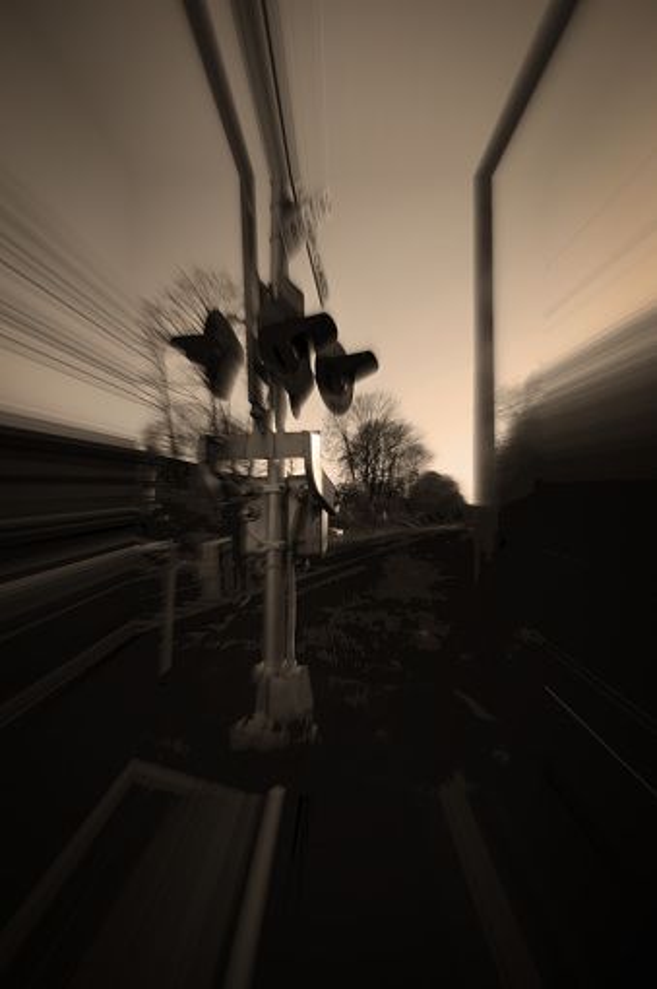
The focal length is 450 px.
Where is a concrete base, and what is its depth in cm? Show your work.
Position in the image: (278, 712)
Edges: (254, 747), (307, 668)
Span in pixels = √((307 - 254)² + (747 - 668)²) = 95 px
Physical span ≈ 53.6 cm
Distance from the camera = focal length × physical span / span in pixels = 450 × 53.6 / 95 = 253.9 cm
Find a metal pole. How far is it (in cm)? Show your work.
Position in the image: (276, 479)
Edges: (276, 185), (276, 673)
Span in pixels = 673 - 185 = 488 px
Physical span ≈ 287.3 cm
Distance from the camera = focal length × physical span / span in pixels = 450 × 287.3 / 488 = 264.9 cm
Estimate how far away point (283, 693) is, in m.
2.572
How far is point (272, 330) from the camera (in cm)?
198.9
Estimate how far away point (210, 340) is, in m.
2.103
